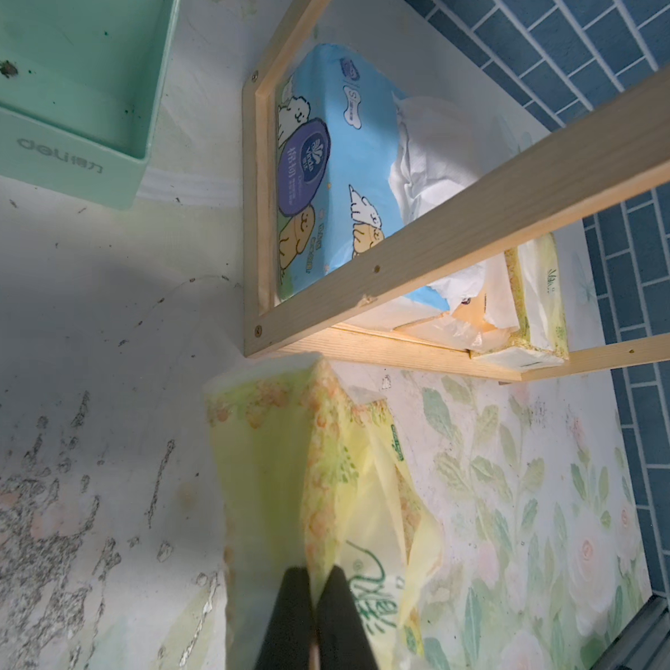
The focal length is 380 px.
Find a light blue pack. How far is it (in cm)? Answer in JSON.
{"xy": [337, 130], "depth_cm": 20.3}
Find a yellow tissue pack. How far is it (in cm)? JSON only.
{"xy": [322, 503], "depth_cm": 8.9}
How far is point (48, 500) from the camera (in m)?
0.166
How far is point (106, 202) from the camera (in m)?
0.195
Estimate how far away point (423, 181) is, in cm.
22.2
